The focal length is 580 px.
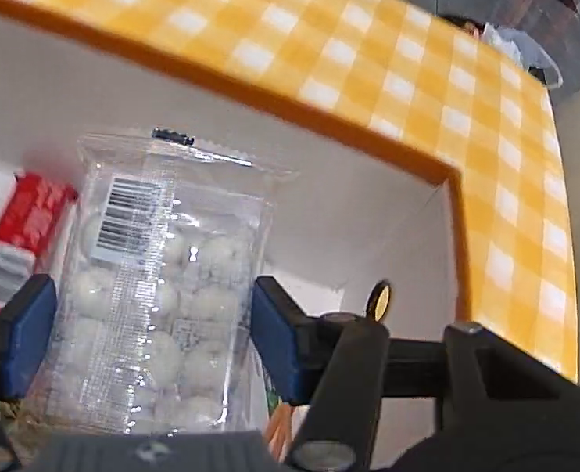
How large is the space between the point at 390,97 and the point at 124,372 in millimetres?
365

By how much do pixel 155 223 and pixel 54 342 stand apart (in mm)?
38

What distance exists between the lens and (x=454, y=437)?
0.219 ft

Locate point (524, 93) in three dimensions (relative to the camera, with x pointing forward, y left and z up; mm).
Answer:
(541, -240, 130)

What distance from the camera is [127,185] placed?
14.1cm

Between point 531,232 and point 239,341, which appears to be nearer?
point 239,341

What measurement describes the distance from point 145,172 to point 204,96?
0.089m

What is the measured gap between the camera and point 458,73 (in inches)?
19.85

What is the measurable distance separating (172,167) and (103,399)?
0.061 meters

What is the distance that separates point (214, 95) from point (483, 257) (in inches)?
9.47

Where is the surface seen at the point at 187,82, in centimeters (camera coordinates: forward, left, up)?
(22.1, 3.9, 6.0)

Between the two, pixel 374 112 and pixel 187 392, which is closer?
pixel 187 392

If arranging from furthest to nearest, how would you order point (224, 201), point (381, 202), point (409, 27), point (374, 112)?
point (409, 27) > point (374, 112) > point (381, 202) > point (224, 201)

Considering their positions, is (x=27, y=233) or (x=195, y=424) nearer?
(x=195, y=424)

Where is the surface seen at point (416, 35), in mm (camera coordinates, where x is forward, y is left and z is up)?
(512, -122, 178)

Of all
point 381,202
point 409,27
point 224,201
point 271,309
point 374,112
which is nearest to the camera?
point 271,309

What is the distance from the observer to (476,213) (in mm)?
407

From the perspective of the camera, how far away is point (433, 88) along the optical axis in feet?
1.554

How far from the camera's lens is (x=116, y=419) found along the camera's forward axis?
0.120 m

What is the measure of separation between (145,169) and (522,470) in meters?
0.115

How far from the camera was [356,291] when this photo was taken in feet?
0.989

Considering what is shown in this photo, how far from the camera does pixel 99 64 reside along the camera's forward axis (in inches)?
8.52

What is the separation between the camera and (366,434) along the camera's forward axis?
2.73 inches
